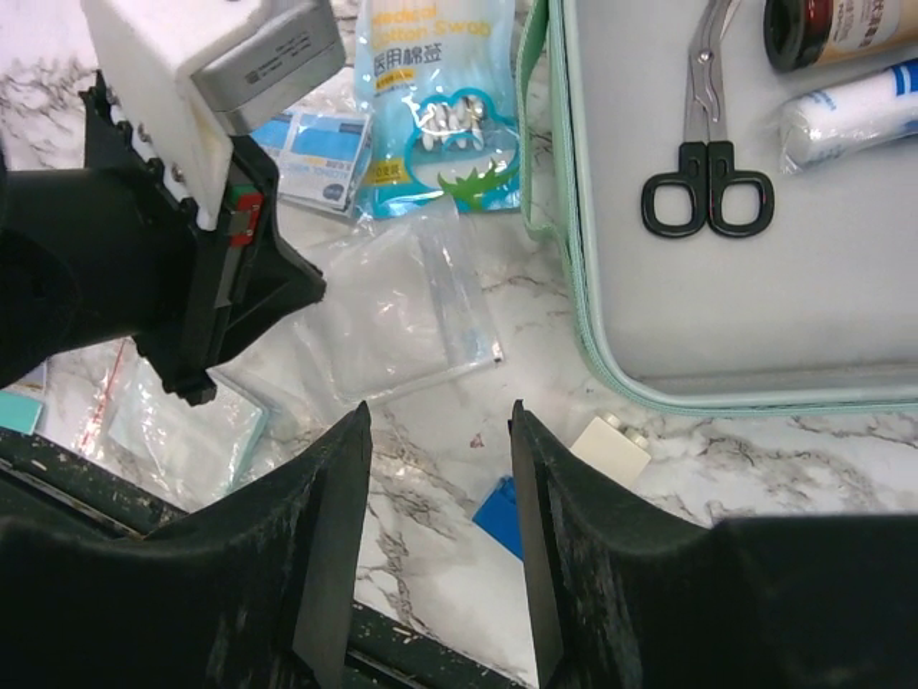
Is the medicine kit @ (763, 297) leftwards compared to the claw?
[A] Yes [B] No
[B]
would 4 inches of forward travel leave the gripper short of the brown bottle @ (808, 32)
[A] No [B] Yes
[B]
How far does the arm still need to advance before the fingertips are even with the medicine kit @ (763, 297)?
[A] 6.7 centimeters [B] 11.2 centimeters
[B]
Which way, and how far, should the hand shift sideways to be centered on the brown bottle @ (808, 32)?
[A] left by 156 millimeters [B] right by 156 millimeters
[B]
